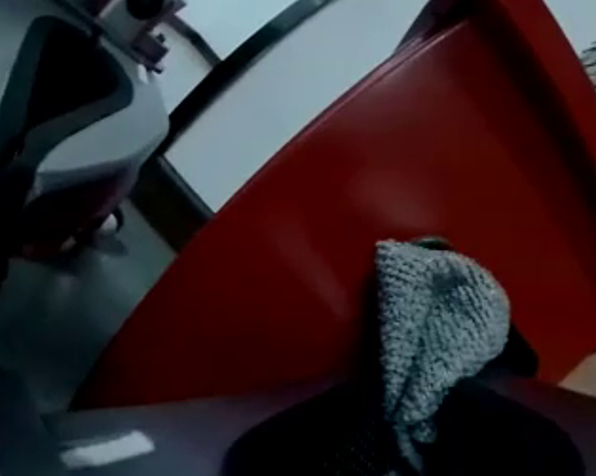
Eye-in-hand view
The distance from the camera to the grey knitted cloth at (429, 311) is 8.5 cm.
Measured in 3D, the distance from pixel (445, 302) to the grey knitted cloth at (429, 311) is 0.6 cm.
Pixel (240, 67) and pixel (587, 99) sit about 81.1 cm from each other.
